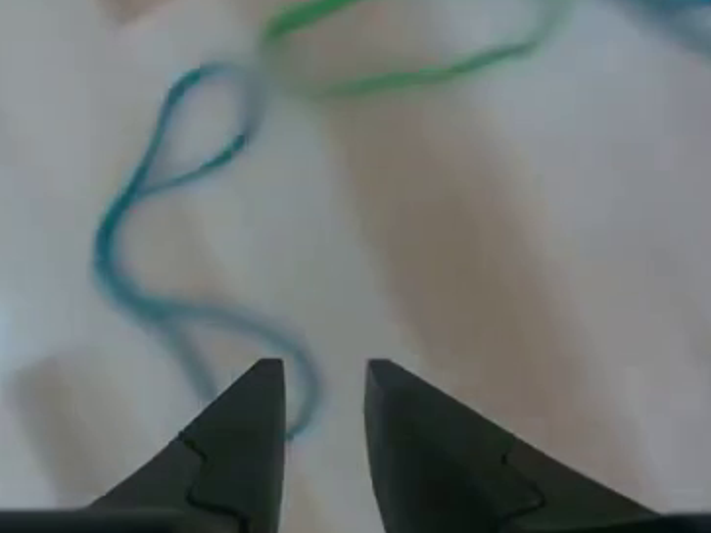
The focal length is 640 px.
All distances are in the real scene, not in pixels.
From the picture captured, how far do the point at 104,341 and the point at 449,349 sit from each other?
10.5cm

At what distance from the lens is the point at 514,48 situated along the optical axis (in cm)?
16.5

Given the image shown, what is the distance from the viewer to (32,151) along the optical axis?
7.40 inches

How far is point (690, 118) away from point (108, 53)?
0.507ft

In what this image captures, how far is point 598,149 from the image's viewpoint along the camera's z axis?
0.165 meters

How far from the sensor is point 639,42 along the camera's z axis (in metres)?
0.161

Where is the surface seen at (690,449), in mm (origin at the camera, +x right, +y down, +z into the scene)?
(82, 46, 170)

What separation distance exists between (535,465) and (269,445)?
0.098 feet

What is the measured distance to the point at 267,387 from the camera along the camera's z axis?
0.091m

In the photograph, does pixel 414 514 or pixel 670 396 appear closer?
pixel 414 514

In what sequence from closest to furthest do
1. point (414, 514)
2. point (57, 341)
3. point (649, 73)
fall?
point (414, 514) → point (649, 73) → point (57, 341)

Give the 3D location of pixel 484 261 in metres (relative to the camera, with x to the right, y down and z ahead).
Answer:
(0.033, -0.001, 0.172)

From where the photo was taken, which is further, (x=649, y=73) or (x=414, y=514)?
(x=649, y=73)

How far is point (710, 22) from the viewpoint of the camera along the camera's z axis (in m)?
0.159

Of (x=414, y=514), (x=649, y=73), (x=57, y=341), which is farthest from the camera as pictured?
(x=57, y=341)

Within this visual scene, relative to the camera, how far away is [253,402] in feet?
0.276

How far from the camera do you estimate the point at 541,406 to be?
0.571ft

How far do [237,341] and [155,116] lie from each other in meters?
0.070

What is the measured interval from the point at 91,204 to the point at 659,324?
0.524 ft

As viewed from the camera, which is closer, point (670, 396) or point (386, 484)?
point (386, 484)

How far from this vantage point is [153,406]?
0.191m

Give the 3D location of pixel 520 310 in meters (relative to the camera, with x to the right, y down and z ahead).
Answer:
(0.042, 0.011, 0.172)

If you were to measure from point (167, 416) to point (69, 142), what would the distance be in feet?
0.295
